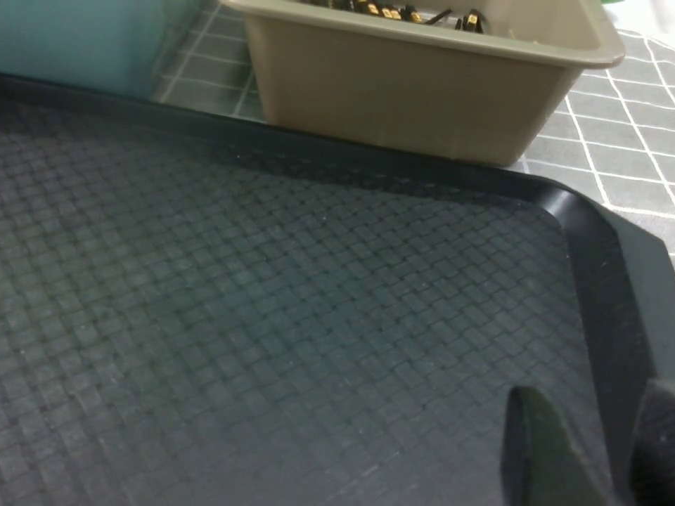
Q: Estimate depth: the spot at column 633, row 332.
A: That's 26.1 centimeters.
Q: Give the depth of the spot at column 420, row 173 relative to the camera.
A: It's roughly 37.2 centimeters from the lens.
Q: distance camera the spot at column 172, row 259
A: About 30.3 centimeters.
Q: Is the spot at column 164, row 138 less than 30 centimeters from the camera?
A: No.
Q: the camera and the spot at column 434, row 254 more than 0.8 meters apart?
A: No.
